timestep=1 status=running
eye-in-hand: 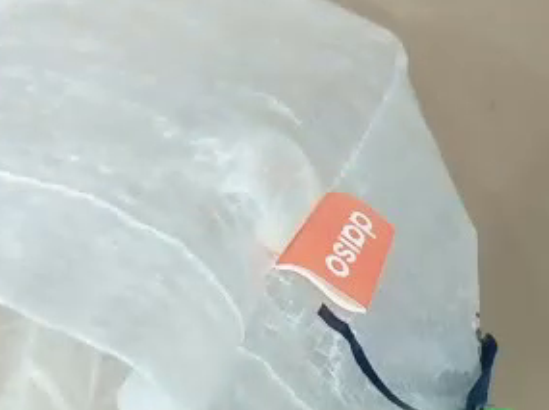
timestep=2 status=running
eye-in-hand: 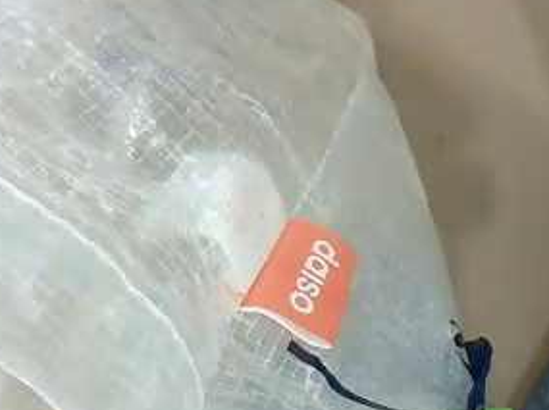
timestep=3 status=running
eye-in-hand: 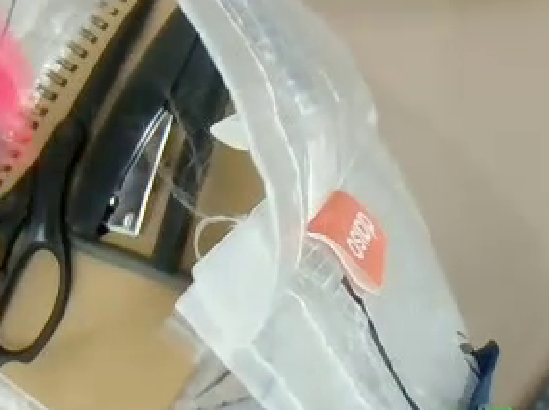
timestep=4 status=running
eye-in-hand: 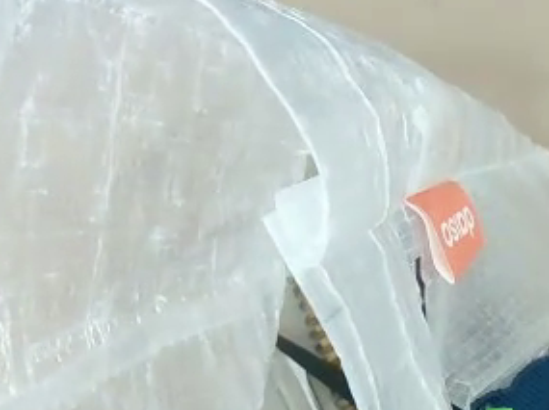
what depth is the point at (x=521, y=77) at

approx. 33.9 centimetres

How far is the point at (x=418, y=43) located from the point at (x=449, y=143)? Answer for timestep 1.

approx. 5.4 centimetres

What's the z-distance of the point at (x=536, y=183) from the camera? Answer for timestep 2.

approx. 34.0 centimetres

